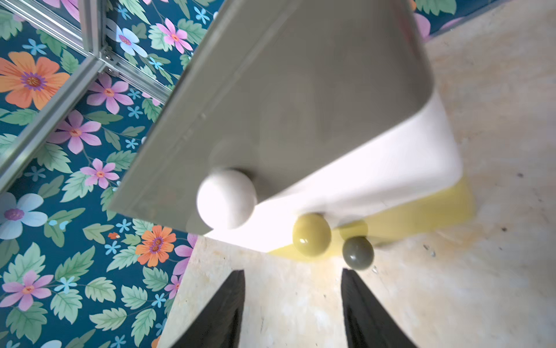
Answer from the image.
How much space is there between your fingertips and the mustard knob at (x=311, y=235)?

That's about 40 millimeters.

